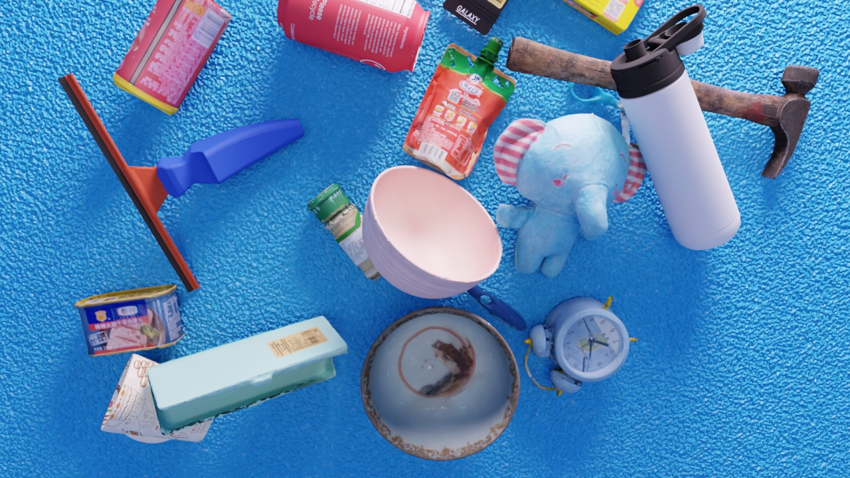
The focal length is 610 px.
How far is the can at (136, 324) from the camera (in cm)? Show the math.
Edges: (83, 328), (181, 314)
Real size parallel to the image plane ≈ 10.6 cm
Size in pixels = sqrt((181 - 83)^2 + (328 - 314)^2) = 99 px
Distance = focal length * real size / size in pixels = 610 * 10.6 / 99 = 65.3 cm
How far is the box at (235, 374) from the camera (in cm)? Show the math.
Edges: (153, 402), (343, 339)
Real size parallel to the image plane ≈ 20.1 cm
Size in pixels = sqrt((343 - 153)^2 + (402 - 339)^2) = 200 px
Distance = focal length * real size / size in pixels = 610 * 20.1 / 200 = 61.3 cm
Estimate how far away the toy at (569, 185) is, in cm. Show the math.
Edges: (557, 117), (557, 275)
Real size parallel to the image plane ≈ 16.3 cm
Size in pixels = 275 - 117 = 158 px
Distance = focal length * real size / size in pixels = 610 * 16.3 / 158 = 62.9 cm
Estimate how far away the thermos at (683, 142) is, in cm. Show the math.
Edges: (663, 23), (700, 250)
Real size parallel to the image plane ≈ 23.2 cm
Size in pixels = sqrt((700 - 663)^2 + (250 - 23)^2) = 230 px
Distance = focal length * real size / size in pixels = 610 * 23.2 / 230 = 61.5 cm
